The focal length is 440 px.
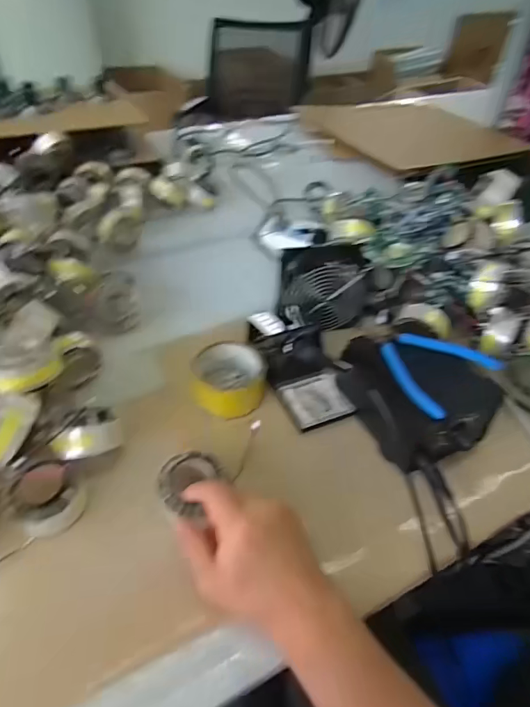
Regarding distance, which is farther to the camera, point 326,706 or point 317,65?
point 317,65

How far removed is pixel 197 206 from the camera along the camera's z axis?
88.9 cm

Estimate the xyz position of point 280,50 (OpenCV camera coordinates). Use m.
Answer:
(0.075, -1.455, 2.130)

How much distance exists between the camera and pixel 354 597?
1.669ft

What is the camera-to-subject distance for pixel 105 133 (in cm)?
101.6

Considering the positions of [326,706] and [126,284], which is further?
[126,284]

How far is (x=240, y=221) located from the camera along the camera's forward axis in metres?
0.889

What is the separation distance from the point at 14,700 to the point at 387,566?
1.254 feet

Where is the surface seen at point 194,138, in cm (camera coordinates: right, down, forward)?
(-19.3, -58.7, 121.4)

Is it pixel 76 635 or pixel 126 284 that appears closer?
pixel 76 635

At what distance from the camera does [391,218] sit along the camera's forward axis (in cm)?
71.4

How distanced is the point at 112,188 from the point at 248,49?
1699 mm

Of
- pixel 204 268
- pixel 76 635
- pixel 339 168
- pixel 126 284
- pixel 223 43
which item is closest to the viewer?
pixel 76 635

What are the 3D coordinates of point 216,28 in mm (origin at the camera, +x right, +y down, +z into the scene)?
(-217, -1455, 1989)

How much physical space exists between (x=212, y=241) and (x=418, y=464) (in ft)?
1.854

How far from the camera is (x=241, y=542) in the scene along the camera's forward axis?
34.6cm

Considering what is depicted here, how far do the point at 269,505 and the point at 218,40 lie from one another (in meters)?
2.293

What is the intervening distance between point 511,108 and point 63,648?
1.611m

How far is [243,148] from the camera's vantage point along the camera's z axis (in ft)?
3.836

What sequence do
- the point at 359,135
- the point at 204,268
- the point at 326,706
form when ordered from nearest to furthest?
the point at 326,706, the point at 204,268, the point at 359,135

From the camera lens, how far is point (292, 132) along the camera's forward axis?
48.19 inches

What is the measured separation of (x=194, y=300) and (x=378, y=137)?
42.19 inches

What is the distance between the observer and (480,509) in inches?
21.14
